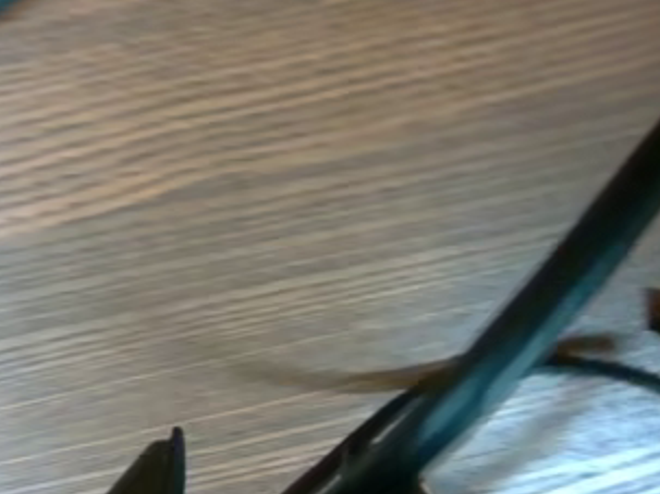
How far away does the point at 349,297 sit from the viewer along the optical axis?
8.08 inches

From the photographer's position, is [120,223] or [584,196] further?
[584,196]

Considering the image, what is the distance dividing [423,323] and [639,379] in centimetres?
7.3

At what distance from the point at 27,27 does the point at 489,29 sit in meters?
0.12

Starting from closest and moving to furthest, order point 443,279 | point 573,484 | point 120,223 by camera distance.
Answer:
point 120,223 → point 443,279 → point 573,484

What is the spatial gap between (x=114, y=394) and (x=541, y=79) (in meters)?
0.15

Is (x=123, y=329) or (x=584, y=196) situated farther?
(x=584, y=196)

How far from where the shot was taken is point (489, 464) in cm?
22.4

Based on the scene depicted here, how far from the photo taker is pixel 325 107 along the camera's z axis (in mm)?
194

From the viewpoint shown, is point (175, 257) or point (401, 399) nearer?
point (175, 257)

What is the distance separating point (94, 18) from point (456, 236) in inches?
4.59

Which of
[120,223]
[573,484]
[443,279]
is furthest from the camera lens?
[573,484]

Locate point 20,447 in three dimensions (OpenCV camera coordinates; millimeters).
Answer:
(-87, 56, 194)

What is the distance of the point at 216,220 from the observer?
0.635ft

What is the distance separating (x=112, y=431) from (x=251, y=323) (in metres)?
0.05

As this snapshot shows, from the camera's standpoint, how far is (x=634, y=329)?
22.6 centimetres

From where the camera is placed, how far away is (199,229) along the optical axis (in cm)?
19.3

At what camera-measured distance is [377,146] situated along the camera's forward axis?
0.20 m

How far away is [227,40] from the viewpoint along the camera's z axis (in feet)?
0.61

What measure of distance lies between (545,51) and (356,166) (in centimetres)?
6.3

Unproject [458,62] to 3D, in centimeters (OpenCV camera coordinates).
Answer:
(3.5, -5.2, 19.9)

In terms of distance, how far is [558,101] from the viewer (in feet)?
0.68

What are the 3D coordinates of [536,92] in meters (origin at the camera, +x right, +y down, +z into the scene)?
(0.059, -0.044, 0.205)
